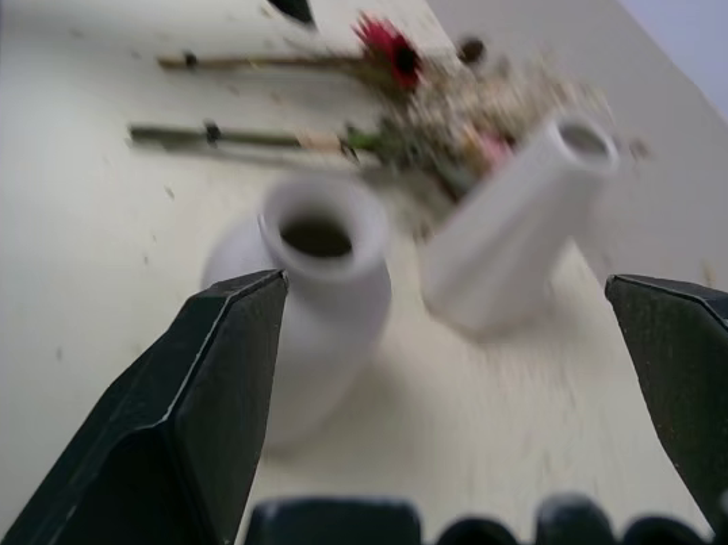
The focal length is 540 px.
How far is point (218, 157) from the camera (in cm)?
36.0
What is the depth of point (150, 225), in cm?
31.1
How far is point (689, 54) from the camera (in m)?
0.729
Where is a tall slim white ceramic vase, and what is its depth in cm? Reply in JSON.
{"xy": [489, 261], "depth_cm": 30.0}
